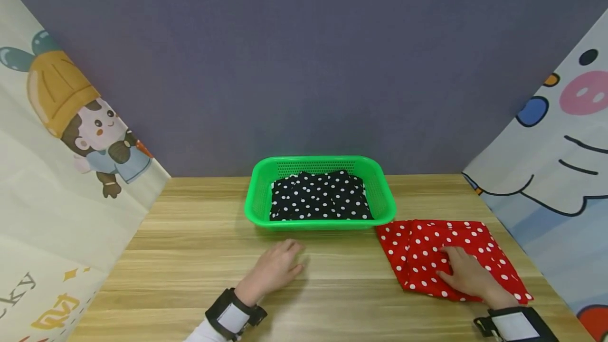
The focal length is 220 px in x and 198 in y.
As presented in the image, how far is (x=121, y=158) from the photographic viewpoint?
22.20 inches

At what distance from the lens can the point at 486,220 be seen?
607mm

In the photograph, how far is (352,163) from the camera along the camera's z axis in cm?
69.4

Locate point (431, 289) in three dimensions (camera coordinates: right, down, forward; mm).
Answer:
(270, 275, 462)

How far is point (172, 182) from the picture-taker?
73.7 centimetres

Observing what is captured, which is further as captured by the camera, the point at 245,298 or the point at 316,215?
the point at 316,215

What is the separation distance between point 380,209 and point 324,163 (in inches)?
8.88

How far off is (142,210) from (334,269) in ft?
1.79

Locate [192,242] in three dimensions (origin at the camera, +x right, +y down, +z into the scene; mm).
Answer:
(-282, 206, 573)

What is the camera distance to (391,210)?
54.6 cm

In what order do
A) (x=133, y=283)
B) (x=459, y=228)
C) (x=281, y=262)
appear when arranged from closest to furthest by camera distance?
1. (x=281, y=262)
2. (x=133, y=283)
3. (x=459, y=228)

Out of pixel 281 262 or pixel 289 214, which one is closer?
pixel 281 262

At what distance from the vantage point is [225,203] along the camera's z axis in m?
0.68

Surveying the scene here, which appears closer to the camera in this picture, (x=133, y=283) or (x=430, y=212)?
(x=133, y=283)

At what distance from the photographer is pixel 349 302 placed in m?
0.46

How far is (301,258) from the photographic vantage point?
21.10 inches

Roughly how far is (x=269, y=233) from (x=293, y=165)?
241 millimetres

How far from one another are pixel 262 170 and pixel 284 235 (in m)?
0.22

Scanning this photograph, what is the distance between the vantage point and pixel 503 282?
480mm

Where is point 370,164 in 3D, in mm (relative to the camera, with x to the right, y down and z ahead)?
(199, -23, 642)

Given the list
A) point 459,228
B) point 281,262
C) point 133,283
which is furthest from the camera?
point 459,228

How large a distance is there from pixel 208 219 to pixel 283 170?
27.2 cm

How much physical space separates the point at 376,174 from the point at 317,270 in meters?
0.32
